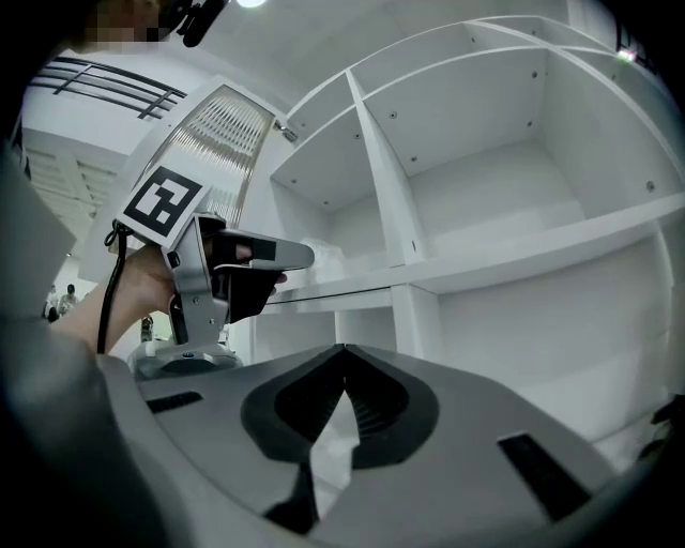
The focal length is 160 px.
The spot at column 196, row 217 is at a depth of 0.09 m.
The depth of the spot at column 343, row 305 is 0.16 m.
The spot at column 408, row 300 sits 0.12 m from the camera.
